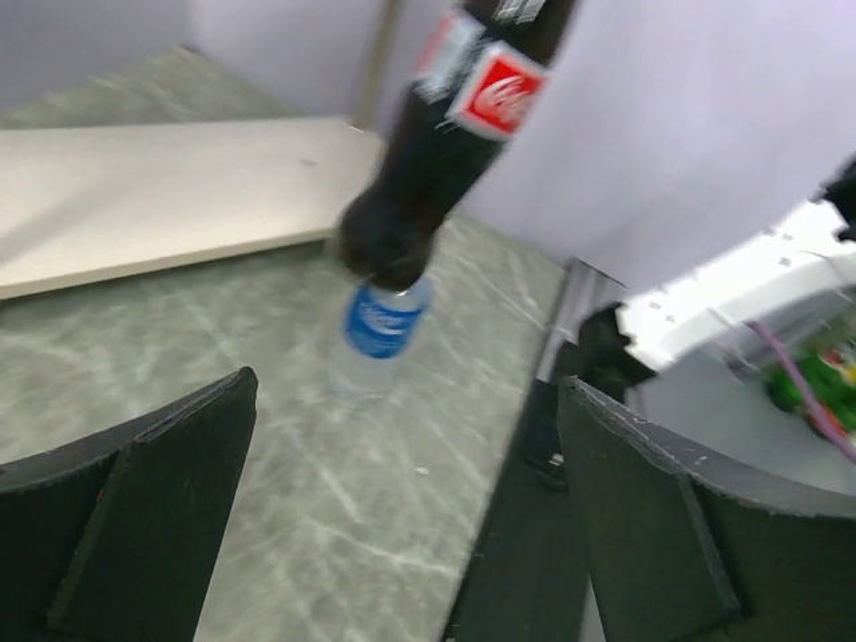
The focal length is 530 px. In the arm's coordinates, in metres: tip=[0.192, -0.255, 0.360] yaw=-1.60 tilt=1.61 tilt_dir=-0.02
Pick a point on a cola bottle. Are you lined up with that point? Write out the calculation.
Cola bottle: pixel (479, 79)
Where the gripper would land if lowered vertically: (268, 633)
Gap right in the picture ≈ 0.020 m
Gap up in the picture ≈ 0.154 m
Picture right, in the arm's axes = (cos(yaw), sin(yaw)) = (cos(-1.60), sin(-1.60)) = (-0.029, -1.000)
Picture up, in the arm's axes = (-sin(yaw), cos(yaw)) = (1.000, -0.029)
Move = gap right × picture right + gap up × picture up = 0.020 × (-0.029, -1.000) + 0.154 × (1.000, -0.029) = (0.153, -0.024) m
New position = tip + move = (0.192, -0.255) + (0.153, -0.024) = (0.345, -0.279) m
Length of the move = √(0.153² + (-0.024)²) = 0.155 m
Lined up (within 0.02 m)? 0.155 ≥ 0.02, so no
